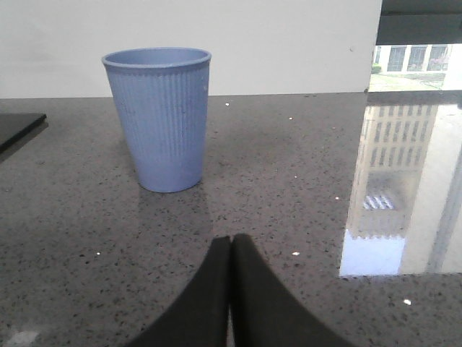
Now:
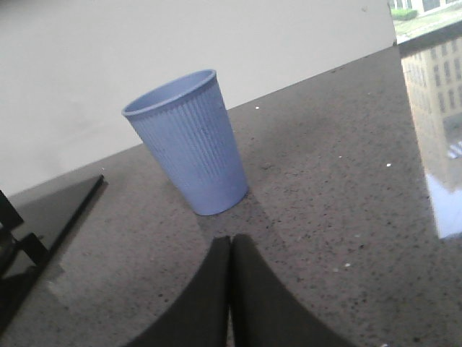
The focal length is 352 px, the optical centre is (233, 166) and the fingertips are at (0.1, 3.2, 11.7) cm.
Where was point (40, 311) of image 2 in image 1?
out of view
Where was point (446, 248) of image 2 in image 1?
[370, 288]
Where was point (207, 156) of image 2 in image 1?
[175, 134]
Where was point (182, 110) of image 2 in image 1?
[167, 81]
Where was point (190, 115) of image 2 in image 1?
[175, 88]
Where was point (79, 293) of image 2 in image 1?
out of view
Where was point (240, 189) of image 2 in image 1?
[194, 176]
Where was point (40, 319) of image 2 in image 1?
out of view
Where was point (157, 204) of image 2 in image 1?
[100, 163]
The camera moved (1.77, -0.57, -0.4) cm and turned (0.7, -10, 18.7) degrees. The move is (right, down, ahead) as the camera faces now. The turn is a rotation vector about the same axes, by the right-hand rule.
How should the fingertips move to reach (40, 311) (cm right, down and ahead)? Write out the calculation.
Match in image 1: out of view, so can't triangulate
Estimated depth ≈ 28.3 cm
Right of the camera = (x - centre x) · depth / focal length = (40 - 233) · 28.3 / 352 = -15.5 cm
Down from the camera = (y - centre y) · depth / focal length = (311 - 166) · 28.3 / 352 = 11.7 cm
From the fingertips = (right, down, depth) - fingertips = (-15.5, 11.7, 28.3) - (0.1, 3.2, 11.7) = (-15.6, 8.5, 16.6) cm
Between the fingers? no
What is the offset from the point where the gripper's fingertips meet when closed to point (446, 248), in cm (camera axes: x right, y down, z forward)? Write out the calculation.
Match in image 1: (370, 288)
Lens distortion: small
Corrected for the turn = (370, 288) rotated by (-0.7, 10, -18.7) degrees = (484, 239)
Disparity in x = 484 - 446 = 38 px
Pixels from centre = 484 - 233 = 251 px
Depth = (focal length · move right - pixels from centre · move ahead) / disparity = (352 · 1.77 - 251 · (-0.4)) / 38 = (623.04 - (-100.4)) / 38 = 723.44 / 38 = 19.0 cm
Right of the camera ≈ 11.3 cm
Down from the camera ≈ 4.4 cm
From the fingertips = (right, down, depth) - fingertips = (11.3, 4.4, 19.0) - (0.1, 3.2, 11.7) = (11.2, 1.2, 7.3) cm
Between the fingers? no
